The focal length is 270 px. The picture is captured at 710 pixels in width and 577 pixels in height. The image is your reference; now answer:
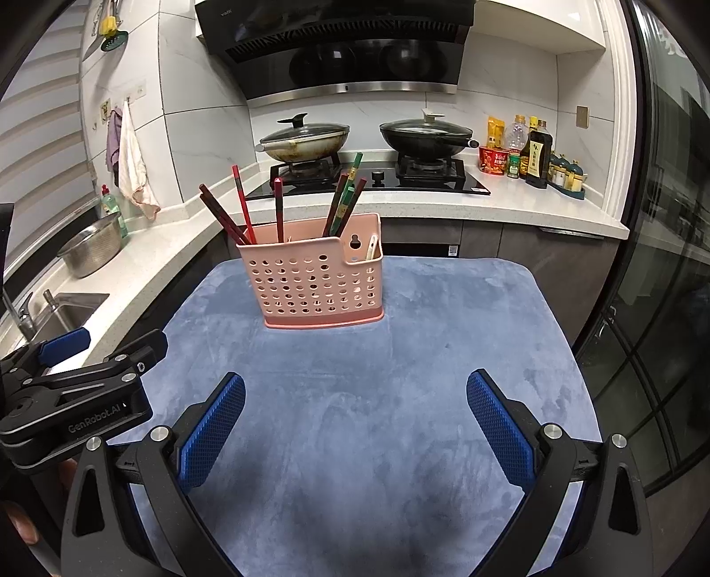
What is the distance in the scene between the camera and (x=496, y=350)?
34.5 centimetres

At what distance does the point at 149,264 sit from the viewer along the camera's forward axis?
509 mm

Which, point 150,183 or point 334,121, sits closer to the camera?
point 150,183

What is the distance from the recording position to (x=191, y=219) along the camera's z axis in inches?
28.33

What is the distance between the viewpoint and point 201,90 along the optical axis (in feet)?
2.082

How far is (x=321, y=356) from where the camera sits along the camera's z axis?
365 mm

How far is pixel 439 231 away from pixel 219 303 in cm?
56.2

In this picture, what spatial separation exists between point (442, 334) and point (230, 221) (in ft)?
1.067

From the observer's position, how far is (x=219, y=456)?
0.821ft

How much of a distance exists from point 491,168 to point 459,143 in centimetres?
45.2

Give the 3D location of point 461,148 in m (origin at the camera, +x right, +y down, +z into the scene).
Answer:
(0.345, -0.495, 0.767)

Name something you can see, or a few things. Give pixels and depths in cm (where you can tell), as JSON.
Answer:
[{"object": "pale utensil", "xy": [370, 248], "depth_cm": 38.7}, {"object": "glass door", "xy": [656, 289]}]

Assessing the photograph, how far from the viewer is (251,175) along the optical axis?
1.095m

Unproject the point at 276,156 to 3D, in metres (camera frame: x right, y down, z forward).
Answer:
(-0.271, -0.478, 0.806)

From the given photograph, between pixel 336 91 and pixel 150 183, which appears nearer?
pixel 150 183

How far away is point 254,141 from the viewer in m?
1.087

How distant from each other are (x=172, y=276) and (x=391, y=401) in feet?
1.763

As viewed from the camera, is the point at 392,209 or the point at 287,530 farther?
the point at 392,209
